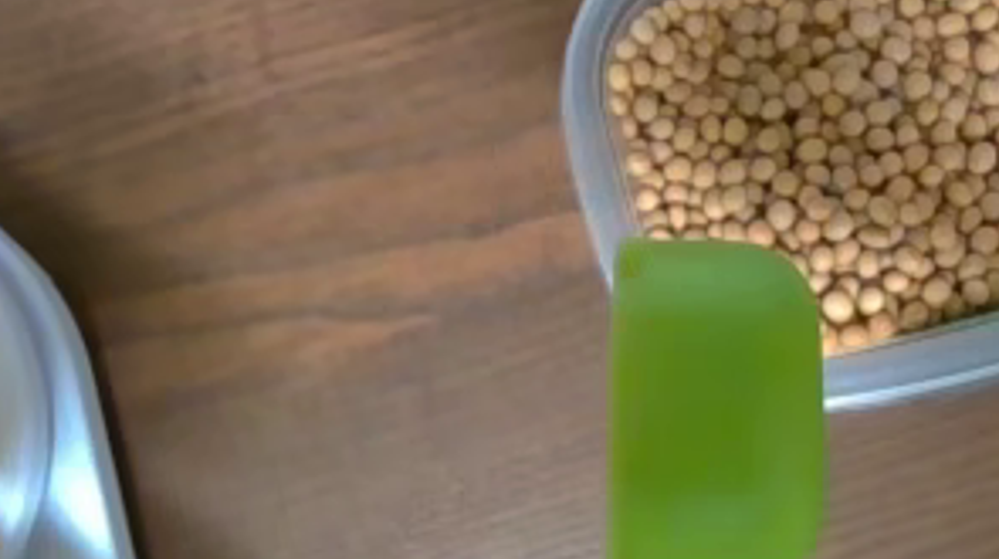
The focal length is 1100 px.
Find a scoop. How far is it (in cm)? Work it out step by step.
Pixel: (716, 445)
Endpoints: (610, 507), (820, 517)
Span in the image = √((820 − 610)² + (517 − 507)²) = 210 px
Physical span ≈ 2.0 cm
Distance = focal length × physical span ÷ span in the image = 1100 × 2.0 ÷ 210 = 10.5 cm
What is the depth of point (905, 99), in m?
0.27
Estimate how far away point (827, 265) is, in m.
0.25
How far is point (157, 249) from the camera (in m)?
0.33
